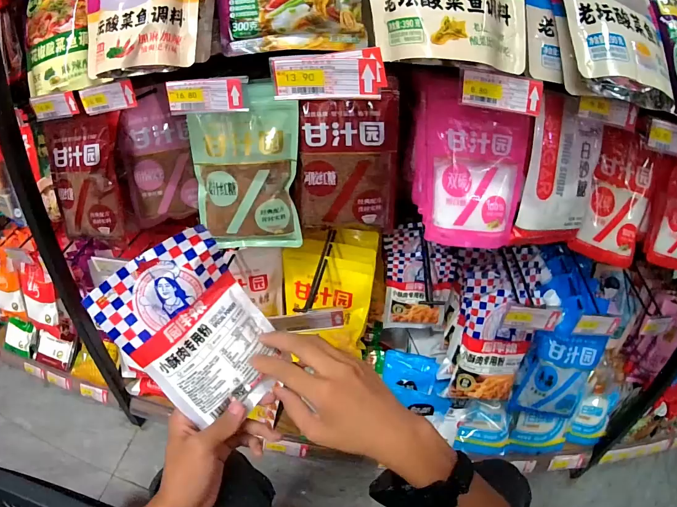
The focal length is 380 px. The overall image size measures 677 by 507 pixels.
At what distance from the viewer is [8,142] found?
388 mm

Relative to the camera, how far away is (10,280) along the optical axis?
664 mm

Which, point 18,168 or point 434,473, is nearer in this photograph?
point 434,473

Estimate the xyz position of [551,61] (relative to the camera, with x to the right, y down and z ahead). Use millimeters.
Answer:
(254, -206, 338)

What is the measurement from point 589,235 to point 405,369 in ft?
1.488

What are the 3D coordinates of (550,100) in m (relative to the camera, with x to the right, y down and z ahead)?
(0.291, -0.192, 0.416)

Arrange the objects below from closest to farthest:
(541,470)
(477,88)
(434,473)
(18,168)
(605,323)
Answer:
(434,473)
(477,88)
(18,168)
(605,323)
(541,470)

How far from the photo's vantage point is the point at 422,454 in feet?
0.966

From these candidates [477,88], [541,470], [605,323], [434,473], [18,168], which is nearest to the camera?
[434,473]

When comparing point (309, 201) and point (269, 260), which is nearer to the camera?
point (309, 201)

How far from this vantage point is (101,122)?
1.511 ft

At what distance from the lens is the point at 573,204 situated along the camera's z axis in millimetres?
479

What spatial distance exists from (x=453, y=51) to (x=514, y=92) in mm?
92

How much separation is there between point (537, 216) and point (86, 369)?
3.341ft

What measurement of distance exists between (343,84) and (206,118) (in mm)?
247

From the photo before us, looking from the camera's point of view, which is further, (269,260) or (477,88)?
(269,260)

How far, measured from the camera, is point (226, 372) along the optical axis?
326mm

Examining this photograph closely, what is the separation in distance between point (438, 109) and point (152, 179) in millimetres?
451

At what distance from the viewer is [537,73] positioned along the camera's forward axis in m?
0.349

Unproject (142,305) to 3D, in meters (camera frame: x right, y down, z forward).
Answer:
(-0.168, 0.047, 0.295)

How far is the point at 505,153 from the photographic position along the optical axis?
0.469 m

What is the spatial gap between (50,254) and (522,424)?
38.36 inches

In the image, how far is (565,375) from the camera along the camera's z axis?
0.577m
